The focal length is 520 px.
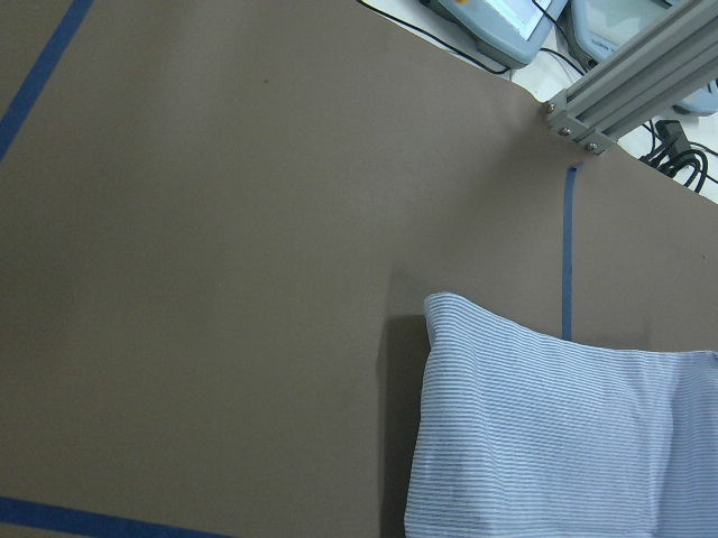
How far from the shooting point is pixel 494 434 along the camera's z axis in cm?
34.3

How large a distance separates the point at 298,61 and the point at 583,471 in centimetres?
35.4

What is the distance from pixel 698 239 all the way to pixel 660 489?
278 mm

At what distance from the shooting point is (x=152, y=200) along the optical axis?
300mm

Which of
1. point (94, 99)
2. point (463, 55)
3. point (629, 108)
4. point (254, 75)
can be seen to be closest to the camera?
point (94, 99)

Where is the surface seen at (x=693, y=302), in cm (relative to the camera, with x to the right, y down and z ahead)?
(31.8, 2.9, 49.5)

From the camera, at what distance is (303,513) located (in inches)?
11.11

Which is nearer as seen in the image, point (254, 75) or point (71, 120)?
point (71, 120)

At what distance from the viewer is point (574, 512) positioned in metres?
0.350

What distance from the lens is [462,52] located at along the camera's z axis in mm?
630

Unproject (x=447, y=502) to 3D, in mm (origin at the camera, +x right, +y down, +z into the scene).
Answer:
(50, 132, 299)

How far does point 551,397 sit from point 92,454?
11.20 inches

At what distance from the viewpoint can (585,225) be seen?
1.507 feet

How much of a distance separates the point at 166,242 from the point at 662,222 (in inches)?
18.20

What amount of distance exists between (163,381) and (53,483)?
6.5cm

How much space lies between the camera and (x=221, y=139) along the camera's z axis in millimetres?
332

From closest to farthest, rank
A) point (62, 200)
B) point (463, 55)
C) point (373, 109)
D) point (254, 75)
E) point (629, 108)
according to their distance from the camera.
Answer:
1. point (62, 200)
2. point (254, 75)
3. point (373, 109)
4. point (629, 108)
5. point (463, 55)

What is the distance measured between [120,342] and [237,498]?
101mm

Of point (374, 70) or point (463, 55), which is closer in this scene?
point (374, 70)

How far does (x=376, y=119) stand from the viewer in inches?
15.53

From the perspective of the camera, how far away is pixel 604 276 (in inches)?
17.68

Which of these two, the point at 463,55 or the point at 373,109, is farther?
the point at 463,55

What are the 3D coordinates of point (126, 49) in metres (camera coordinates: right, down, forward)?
(-0.145, -0.138, 0.323)
